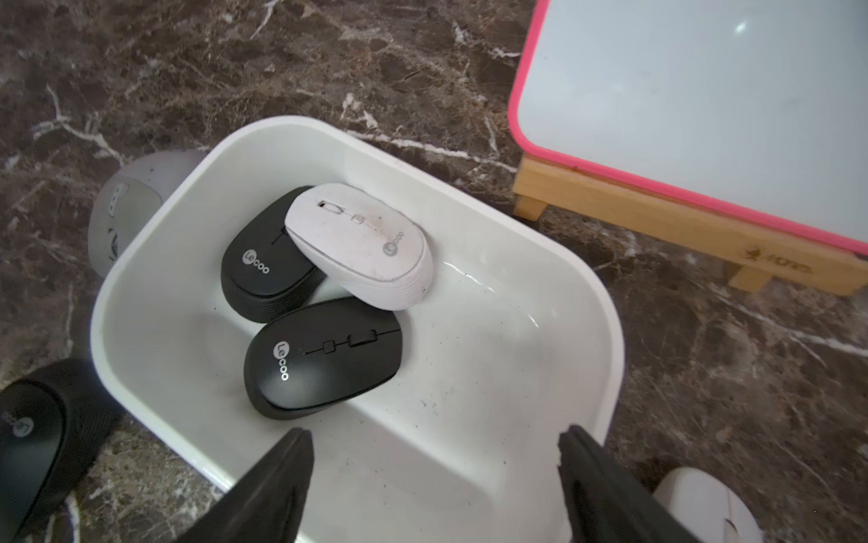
1. Can you estimate how wide the white mouse @ (361, 245) actually is?
Roughly 2.3 in
2. In the real world, how long is the white mouse @ (361, 245)?
Roughly 3.9 in
3. Find the distance between the white mouse @ (361, 245) and the camera.
Roughly 7.1 in
4. Estimate depth: the pale mouse @ (705, 508).
Roughly 6.4 in
